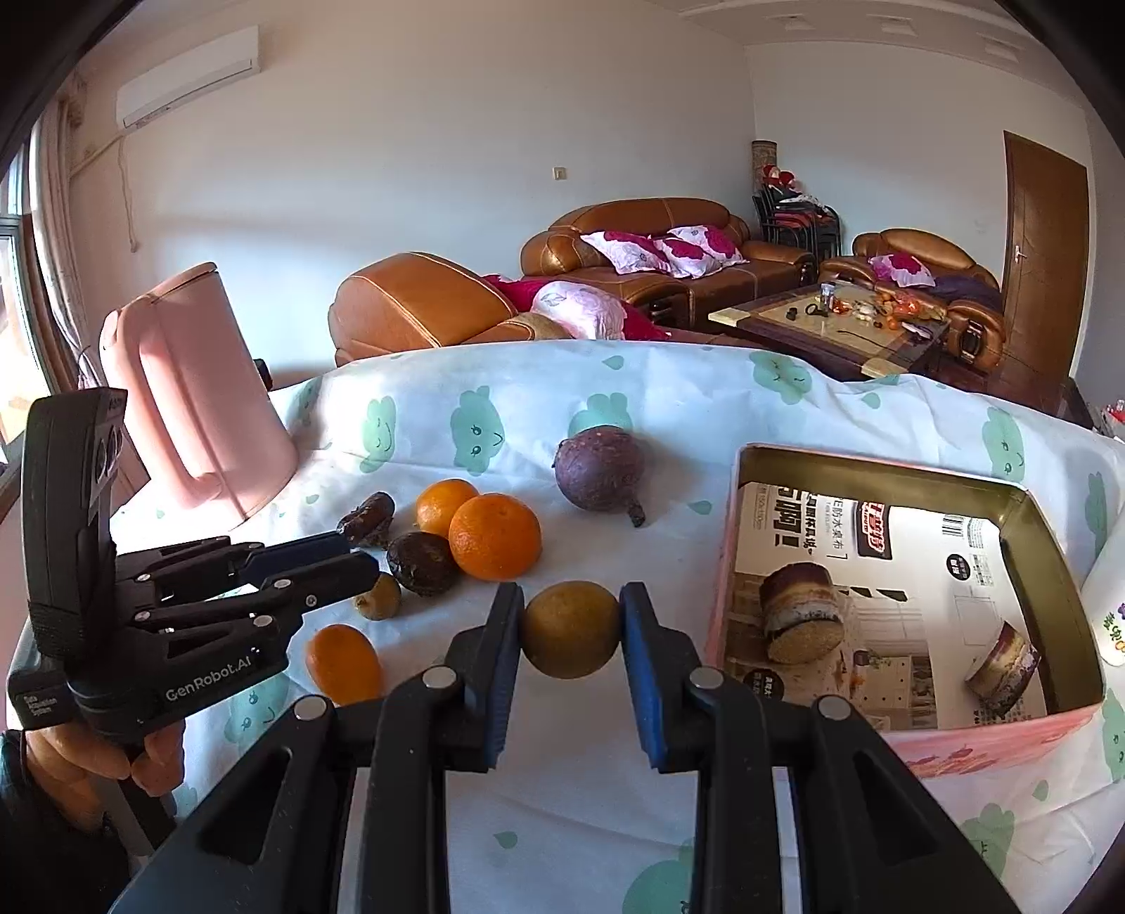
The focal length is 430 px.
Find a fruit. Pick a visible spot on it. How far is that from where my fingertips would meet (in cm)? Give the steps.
Where the fingertips would meet: pixel (570, 603), depth ≈ 12.9 cm
Fruit: pixel (493, 531), depth ≈ 20.4 cm
Forward = object depth − fingertip depth = 20.4 − 12.9 = 7.5 cm
Right of the fingertips ≈ -3.6 cm
Down from the fingertips ≈ -1.4 cm
Straight-line distance = √(forward² + right² + down²) = √(7.5² + (-3.6)² + (-1.4)²) = 8.4 cm
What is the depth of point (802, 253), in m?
2.692
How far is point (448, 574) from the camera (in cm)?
20.7
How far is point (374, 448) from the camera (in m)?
0.339
